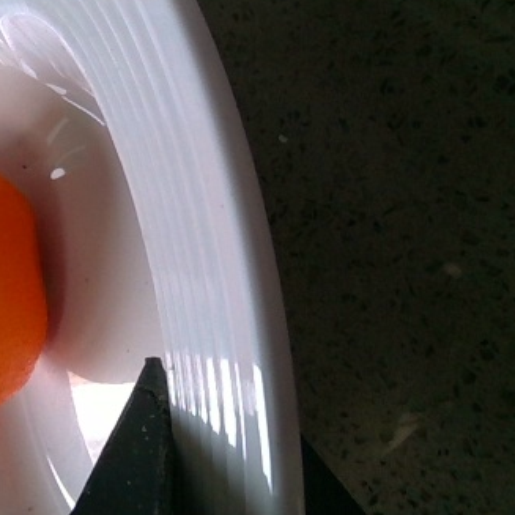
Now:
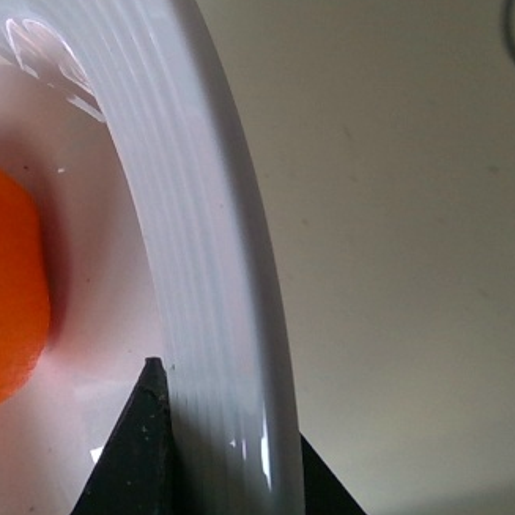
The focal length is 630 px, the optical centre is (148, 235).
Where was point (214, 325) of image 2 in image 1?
moved
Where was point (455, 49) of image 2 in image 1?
out of view
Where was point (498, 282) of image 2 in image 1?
out of view
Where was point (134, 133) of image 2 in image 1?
moved
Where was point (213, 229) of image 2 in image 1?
moved
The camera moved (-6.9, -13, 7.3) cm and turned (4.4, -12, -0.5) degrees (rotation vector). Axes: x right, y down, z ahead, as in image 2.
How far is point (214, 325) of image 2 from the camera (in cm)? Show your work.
Same point in image 1: it moved, so can't triangulate
Depth by eye: about 6.8 cm
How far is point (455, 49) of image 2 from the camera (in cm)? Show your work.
Same point in image 1: out of view, so can't triangulate
Depth by eye: about 14.2 cm
